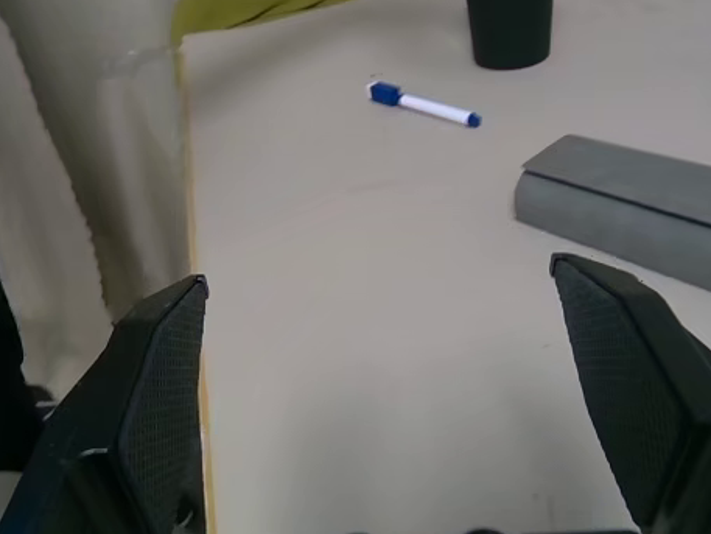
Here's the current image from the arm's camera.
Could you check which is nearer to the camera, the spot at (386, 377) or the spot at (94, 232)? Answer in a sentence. For the spot at (386, 377) versus the spot at (94, 232), closer to the camera is the spot at (386, 377).
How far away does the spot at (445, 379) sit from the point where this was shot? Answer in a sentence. In camera coordinates, the spot at (445, 379) has a depth of 0.26 m.
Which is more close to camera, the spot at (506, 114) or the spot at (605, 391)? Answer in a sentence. Of the spot at (506, 114) and the spot at (605, 391), the lower depth value goes to the spot at (605, 391).
